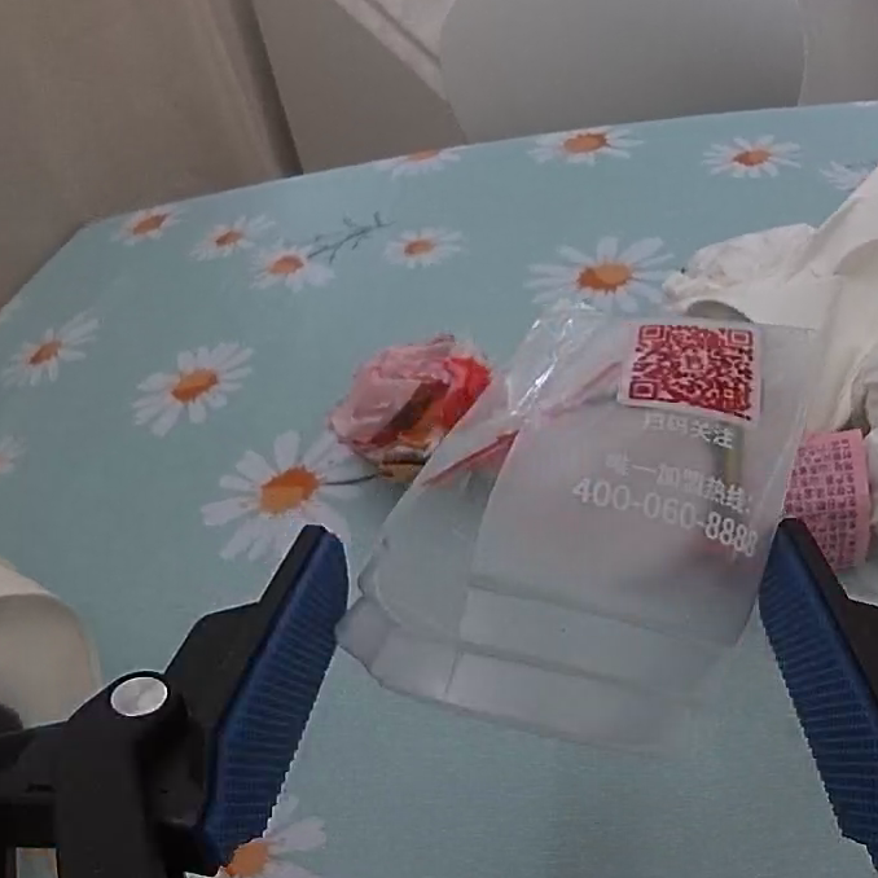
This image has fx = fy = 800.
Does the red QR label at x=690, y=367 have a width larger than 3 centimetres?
Nope.
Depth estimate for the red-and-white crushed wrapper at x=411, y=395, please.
I'd estimate 23.3 centimetres.
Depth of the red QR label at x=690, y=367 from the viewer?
11.7 centimetres.
